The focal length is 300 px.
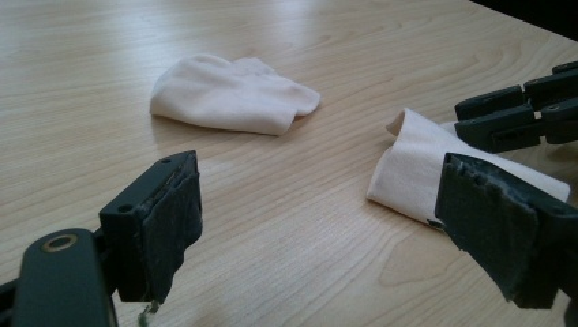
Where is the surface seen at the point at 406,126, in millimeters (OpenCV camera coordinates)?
(69, -21, 171)

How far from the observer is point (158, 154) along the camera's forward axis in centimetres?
16.8

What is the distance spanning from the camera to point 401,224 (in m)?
0.153

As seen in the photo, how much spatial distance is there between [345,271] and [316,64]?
0.639 feet

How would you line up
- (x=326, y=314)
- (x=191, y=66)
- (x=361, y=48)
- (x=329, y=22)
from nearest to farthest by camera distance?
(x=326, y=314) → (x=191, y=66) → (x=361, y=48) → (x=329, y=22)

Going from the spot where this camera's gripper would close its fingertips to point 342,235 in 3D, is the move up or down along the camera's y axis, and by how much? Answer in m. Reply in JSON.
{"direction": "down", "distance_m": 0.029}

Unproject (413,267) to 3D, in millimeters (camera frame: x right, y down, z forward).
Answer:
(58, 49, 136)

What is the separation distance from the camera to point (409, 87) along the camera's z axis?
0.258 meters

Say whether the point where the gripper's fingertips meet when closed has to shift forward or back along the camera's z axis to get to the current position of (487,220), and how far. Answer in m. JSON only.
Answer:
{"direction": "back", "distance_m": 0.035}

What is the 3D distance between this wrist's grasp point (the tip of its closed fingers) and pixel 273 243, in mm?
43

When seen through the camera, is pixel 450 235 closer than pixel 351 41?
Yes

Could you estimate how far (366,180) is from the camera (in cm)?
17.3

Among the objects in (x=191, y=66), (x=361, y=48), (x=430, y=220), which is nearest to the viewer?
(x=430, y=220)

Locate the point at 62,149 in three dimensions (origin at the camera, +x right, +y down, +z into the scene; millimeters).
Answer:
(-126, -8, 163)

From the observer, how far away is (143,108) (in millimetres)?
197

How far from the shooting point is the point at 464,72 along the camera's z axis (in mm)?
293

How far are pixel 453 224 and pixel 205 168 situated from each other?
0.404ft

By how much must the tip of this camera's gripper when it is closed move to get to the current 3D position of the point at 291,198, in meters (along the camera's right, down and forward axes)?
(-0.009, 0.012, 0.045)

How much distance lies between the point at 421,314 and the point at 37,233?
0.167 m

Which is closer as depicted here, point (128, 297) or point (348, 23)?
point (128, 297)

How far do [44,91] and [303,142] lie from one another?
0.582 ft

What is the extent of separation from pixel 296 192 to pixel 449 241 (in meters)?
0.081

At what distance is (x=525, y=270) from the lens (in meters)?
0.066

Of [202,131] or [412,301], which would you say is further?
[202,131]

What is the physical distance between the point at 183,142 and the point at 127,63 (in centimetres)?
11.0

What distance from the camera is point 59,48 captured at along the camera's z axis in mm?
239

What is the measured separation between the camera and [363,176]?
0.174m
